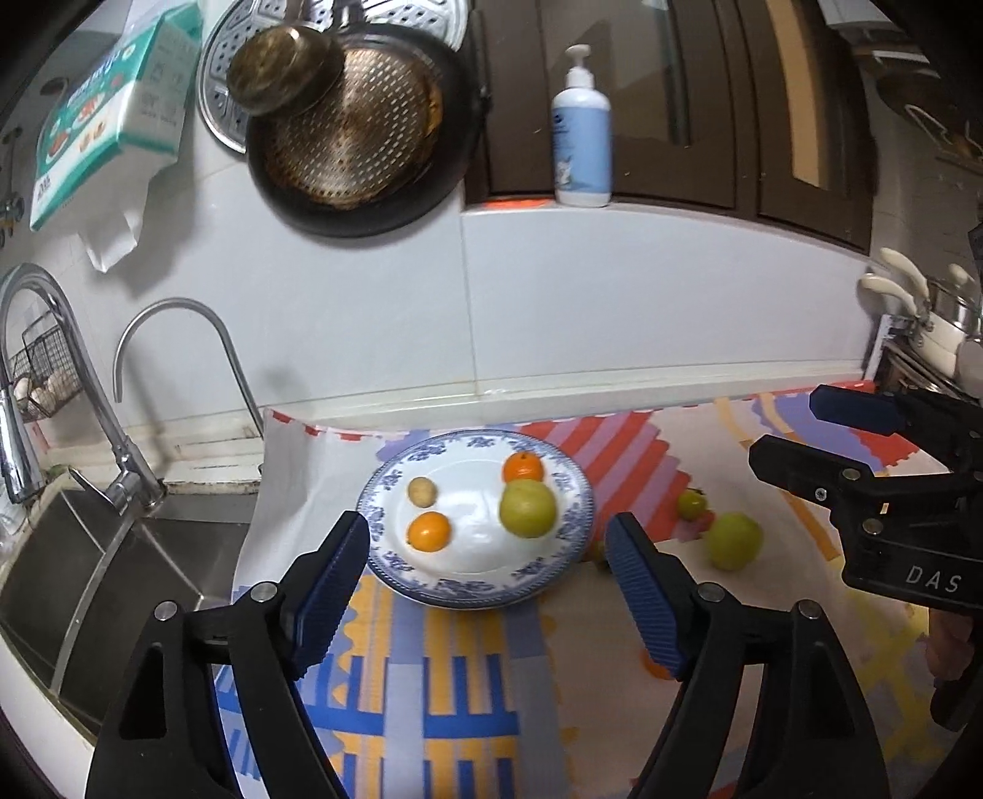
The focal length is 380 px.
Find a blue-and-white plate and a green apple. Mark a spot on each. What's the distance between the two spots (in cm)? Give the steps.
Blue-and-white plate: at (486, 567), depth: about 28.7 cm
Green apple: at (527, 509), depth: about 29.0 cm
Offset across the image: about 5.8 cm
Depth offset = 29.0 - 28.7 = 0.3 cm
Total distance = sqrt(offset across the image^2 + depth offset^2) = sqrt(5.8^2 + 0.3^2) = 5.8 cm
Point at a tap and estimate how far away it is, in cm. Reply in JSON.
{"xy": [185, 303], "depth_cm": 23.2}
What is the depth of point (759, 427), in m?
0.407
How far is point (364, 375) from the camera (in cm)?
41.2
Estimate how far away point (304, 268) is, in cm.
33.7
